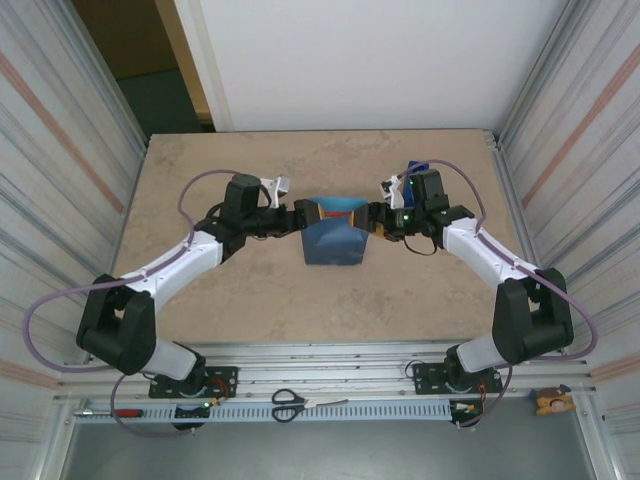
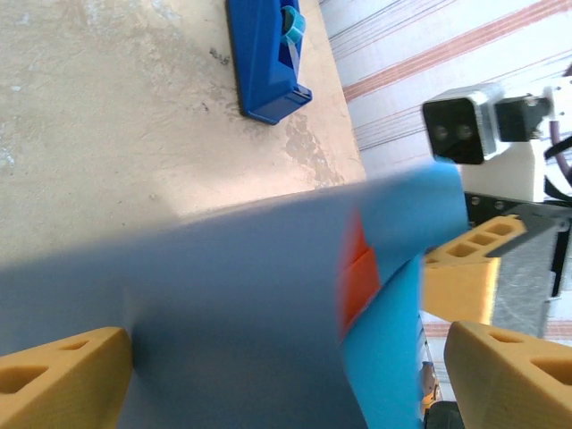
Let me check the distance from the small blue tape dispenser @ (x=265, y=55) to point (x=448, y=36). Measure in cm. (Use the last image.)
40.7 cm
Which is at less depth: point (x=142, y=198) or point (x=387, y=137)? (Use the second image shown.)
Point (x=142, y=198)
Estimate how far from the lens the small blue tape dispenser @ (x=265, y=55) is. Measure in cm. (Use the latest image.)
37.5 cm
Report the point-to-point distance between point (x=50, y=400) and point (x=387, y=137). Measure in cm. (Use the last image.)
70.5 cm
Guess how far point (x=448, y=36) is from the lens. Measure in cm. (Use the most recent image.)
60.3 cm
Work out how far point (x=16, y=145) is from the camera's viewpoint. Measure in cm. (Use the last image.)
21.5 cm
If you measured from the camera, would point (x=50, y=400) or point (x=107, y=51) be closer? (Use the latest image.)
Point (x=50, y=400)
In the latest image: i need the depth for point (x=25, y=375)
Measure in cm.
7.3 cm
